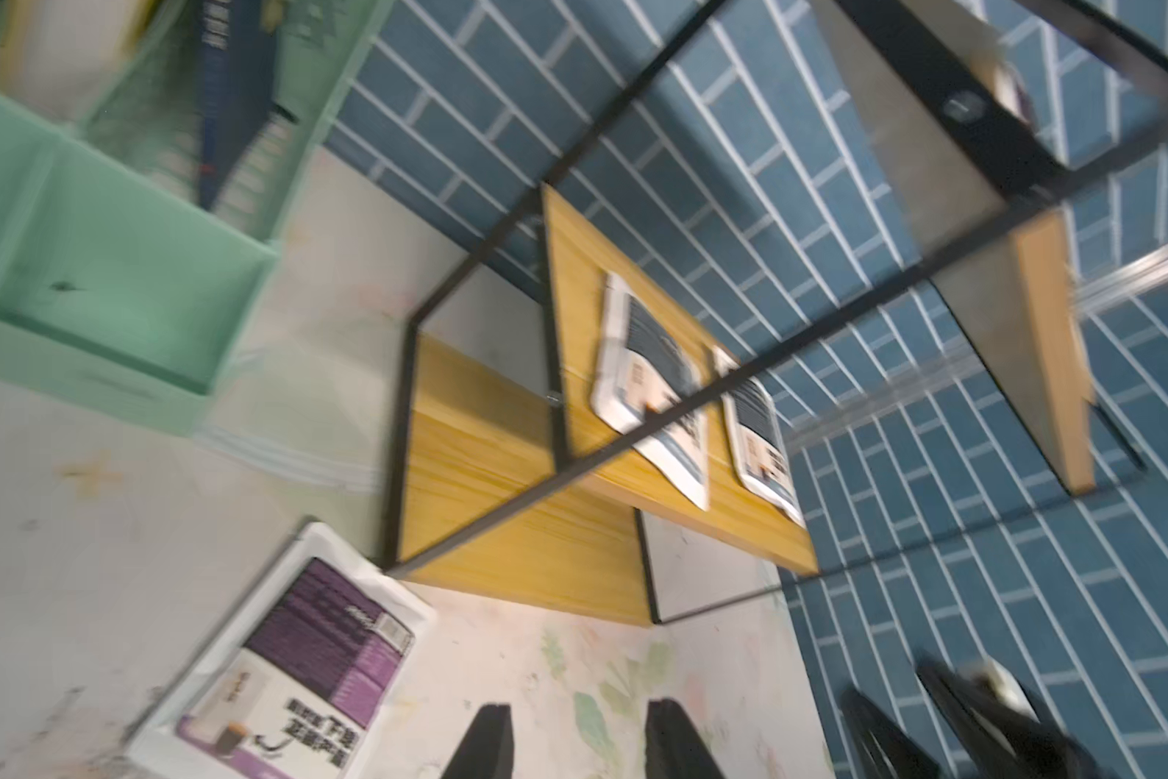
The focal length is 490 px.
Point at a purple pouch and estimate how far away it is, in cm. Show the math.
Location: (299, 673)
Edge pixels: (213, 631), (370, 754)
Size in the image = sqrt((370 - 213)**2 + (754 - 631)**2) = 199 px
Actual size ~ 10.5 cm
Distance = focal length * actual size / size in the image = 490 * 10.5 / 199 = 25.9 cm
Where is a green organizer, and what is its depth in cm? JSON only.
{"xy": [78, 260], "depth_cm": 24.2}
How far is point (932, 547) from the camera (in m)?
0.709
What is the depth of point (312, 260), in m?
0.388
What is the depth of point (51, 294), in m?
0.249
